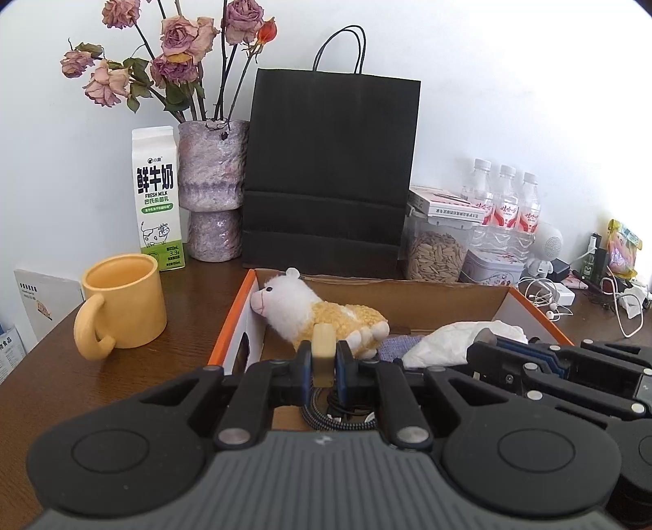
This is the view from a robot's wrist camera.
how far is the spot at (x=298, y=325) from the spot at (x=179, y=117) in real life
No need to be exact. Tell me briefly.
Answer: The Euclidean distance from the spot at (x=179, y=117) to the spot at (x=298, y=325) measures 390 mm.
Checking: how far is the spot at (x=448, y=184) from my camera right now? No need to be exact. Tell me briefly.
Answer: The estimated depth of the spot at (x=448, y=184) from the camera is 536 mm.
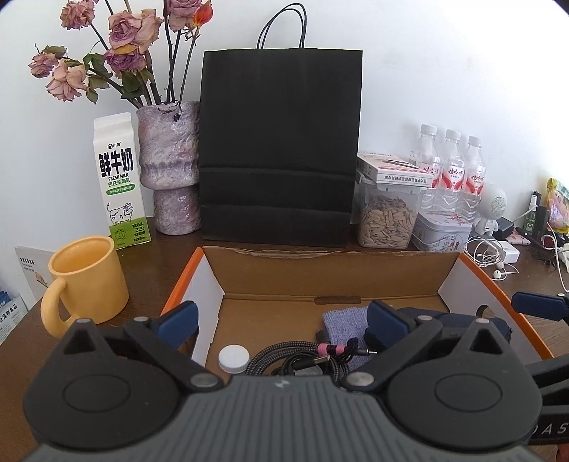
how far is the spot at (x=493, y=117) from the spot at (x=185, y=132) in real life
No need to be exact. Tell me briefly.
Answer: The Euclidean distance from the spot at (x=185, y=132) to the spot at (x=493, y=117) measures 648 mm.
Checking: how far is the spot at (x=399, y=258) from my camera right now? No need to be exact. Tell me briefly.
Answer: The estimated depth of the spot at (x=399, y=258) from the camera is 290 mm.
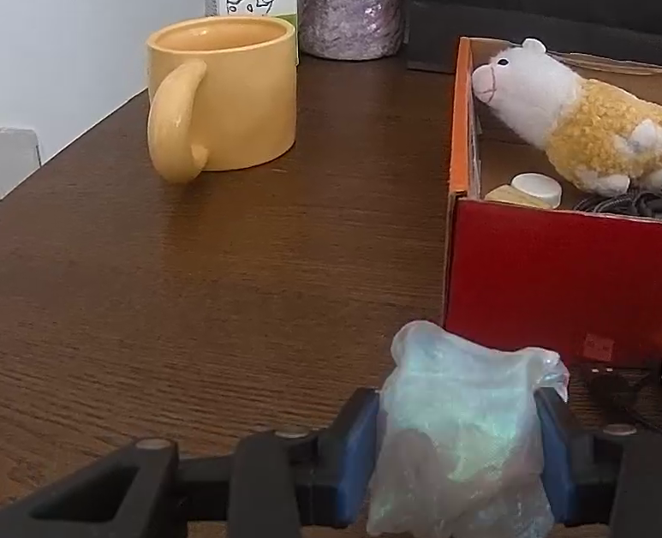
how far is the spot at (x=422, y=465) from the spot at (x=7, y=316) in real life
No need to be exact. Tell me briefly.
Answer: The Euclidean distance from the spot at (x=7, y=316) to the spot at (x=422, y=465) measures 224 mm.
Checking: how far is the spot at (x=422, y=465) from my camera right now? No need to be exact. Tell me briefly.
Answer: The estimated depth of the spot at (x=422, y=465) from the camera is 127 mm.
